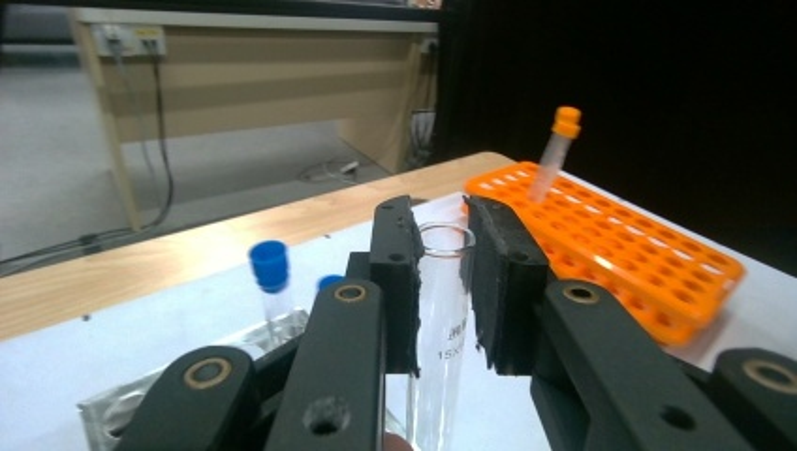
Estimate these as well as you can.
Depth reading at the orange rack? Approx. 34cm
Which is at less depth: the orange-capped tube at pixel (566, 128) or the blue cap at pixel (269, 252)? The blue cap
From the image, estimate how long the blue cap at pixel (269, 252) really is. Approx. 2cm
